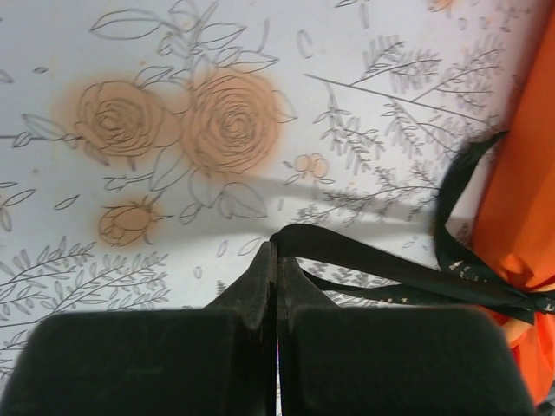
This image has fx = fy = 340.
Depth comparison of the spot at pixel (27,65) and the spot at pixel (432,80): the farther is the spot at pixel (432,80).
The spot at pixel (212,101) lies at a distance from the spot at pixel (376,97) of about 8 centimeters.
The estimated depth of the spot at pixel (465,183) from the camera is 22 centimeters.
